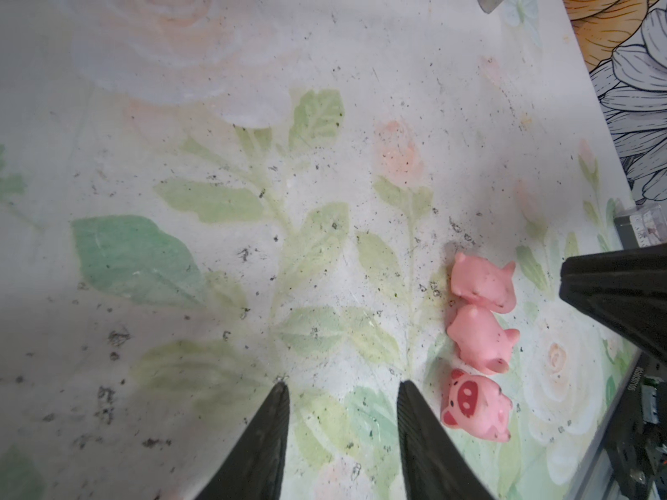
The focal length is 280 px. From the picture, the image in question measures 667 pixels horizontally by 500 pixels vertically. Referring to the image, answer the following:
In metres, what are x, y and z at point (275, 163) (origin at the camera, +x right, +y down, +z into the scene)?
(-0.031, -0.044, 0.152)

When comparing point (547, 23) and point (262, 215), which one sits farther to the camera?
point (547, 23)

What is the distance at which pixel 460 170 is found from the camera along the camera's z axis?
0.738ft

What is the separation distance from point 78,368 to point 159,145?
3.44 inches

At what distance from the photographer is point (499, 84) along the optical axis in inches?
10.93

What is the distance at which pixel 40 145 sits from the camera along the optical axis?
0.360 ft

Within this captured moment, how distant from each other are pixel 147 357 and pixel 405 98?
216 mm

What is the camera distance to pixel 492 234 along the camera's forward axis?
9.10 inches

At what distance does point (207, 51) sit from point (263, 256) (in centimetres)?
10.3

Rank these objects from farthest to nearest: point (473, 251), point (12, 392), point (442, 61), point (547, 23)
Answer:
point (547, 23)
point (442, 61)
point (473, 251)
point (12, 392)

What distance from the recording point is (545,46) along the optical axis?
1.151 ft

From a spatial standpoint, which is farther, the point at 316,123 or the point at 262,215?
the point at 316,123

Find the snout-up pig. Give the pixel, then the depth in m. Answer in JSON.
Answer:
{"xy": [475, 405], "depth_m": 0.158}

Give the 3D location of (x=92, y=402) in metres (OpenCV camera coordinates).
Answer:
(-0.086, 0.051, 0.106)

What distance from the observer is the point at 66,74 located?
0.12 meters

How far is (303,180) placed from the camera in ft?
0.52

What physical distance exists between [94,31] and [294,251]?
124 millimetres

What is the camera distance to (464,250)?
0.694 ft
